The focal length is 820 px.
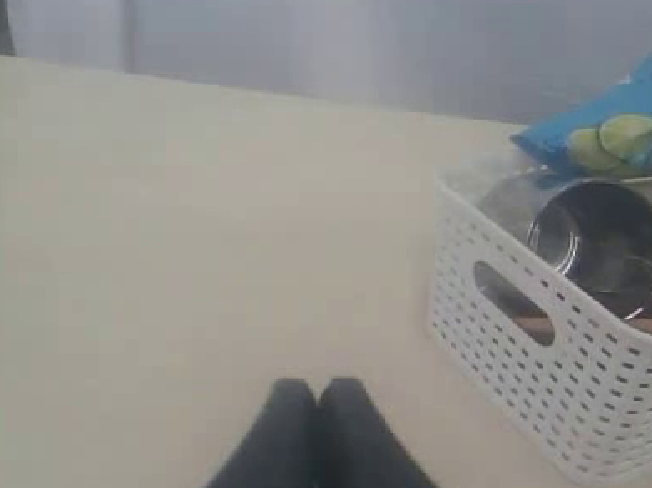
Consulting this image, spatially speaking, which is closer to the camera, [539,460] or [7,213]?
[539,460]

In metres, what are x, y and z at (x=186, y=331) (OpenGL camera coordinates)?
(-0.070, -0.044, -0.415)

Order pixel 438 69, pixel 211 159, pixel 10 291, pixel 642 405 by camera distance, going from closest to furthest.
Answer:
1. pixel 642 405
2. pixel 10 291
3. pixel 211 159
4. pixel 438 69

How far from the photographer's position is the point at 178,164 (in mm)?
566

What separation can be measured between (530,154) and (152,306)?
8.43 inches

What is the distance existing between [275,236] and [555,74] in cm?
52.5

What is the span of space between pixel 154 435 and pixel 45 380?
0.197ft

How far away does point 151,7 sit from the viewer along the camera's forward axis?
0.90 m

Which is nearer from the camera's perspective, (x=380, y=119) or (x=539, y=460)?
(x=539, y=460)

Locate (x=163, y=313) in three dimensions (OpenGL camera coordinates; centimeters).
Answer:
(-8.4, -3.6, -42.6)

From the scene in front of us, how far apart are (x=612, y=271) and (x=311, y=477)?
302 mm

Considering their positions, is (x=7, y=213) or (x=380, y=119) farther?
(x=380, y=119)

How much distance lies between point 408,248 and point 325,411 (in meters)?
0.41

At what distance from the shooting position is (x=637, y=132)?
0.40 meters

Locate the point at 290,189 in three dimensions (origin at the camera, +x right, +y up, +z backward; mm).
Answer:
(-24, 37, -559)

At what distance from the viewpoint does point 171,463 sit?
34.2 cm

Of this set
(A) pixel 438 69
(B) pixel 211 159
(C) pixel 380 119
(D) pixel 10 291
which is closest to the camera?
(D) pixel 10 291

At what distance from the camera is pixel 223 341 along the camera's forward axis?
1.355 ft

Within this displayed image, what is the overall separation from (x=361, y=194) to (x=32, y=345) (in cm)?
25.3

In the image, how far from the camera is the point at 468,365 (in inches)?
15.98

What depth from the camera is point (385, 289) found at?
47.1cm

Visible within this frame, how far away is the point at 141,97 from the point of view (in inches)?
25.55

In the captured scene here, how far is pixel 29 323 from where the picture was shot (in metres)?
0.41
